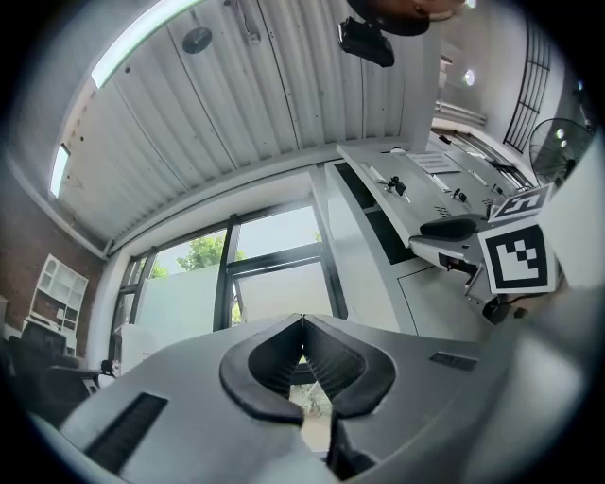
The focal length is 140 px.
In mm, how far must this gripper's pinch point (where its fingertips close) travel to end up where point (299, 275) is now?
1084

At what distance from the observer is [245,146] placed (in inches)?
49.44

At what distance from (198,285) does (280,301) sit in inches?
37.84

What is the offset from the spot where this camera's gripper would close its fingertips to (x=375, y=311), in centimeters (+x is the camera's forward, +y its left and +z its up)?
(19.5, -16.6, -11.3)

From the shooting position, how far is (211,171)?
54.75 inches

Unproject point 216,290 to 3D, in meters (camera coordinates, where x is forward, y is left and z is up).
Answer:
(1.060, 0.732, -0.403)

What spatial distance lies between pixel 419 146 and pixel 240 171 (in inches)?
80.23

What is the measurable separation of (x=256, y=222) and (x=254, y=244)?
0.303 meters

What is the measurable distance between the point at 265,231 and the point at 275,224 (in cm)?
13.4

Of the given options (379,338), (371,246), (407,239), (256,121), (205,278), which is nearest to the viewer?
(379,338)

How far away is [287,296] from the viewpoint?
1108 mm

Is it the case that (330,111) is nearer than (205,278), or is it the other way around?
(330,111)

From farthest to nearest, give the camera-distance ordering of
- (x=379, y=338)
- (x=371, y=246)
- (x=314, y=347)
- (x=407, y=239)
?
(x=371, y=246) > (x=407, y=239) > (x=314, y=347) > (x=379, y=338)

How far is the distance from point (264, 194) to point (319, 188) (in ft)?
2.115

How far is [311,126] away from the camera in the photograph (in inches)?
47.25

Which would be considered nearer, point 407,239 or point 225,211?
point 407,239

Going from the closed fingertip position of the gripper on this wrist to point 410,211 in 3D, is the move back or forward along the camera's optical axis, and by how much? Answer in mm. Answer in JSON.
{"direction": "forward", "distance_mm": 124}

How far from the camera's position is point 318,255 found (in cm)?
113.5

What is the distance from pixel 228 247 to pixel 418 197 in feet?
4.778

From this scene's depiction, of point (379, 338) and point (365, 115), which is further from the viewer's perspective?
point (365, 115)

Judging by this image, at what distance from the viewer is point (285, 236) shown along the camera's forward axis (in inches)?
55.92

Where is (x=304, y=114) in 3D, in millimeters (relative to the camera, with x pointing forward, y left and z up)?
(1099, -8, 1233)

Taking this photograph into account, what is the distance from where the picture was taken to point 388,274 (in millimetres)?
245

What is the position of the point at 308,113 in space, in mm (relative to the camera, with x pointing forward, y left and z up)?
(1095, -45, 1243)

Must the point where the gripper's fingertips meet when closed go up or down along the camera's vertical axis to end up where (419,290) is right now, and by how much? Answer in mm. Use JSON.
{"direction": "down", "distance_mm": 35}

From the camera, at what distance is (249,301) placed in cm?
115.0

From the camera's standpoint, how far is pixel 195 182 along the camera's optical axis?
1.445 meters
